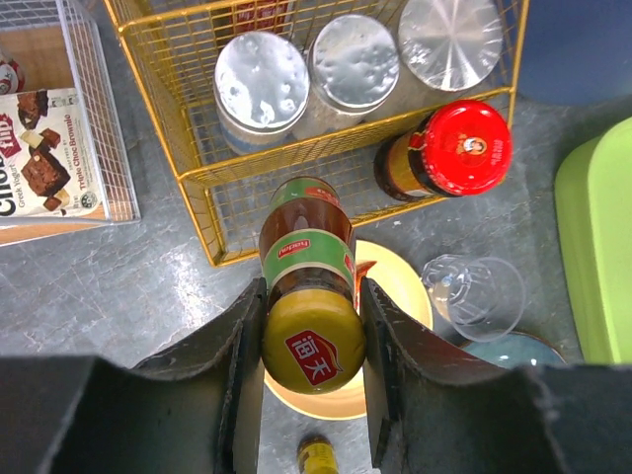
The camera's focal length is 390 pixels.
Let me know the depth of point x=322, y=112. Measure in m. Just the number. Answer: 0.258
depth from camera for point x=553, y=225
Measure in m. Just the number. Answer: 0.479
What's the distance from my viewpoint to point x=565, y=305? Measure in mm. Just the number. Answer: 491
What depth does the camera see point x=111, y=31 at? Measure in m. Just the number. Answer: 0.378
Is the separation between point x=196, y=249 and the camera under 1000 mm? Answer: yes
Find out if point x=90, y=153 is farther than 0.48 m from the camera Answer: no
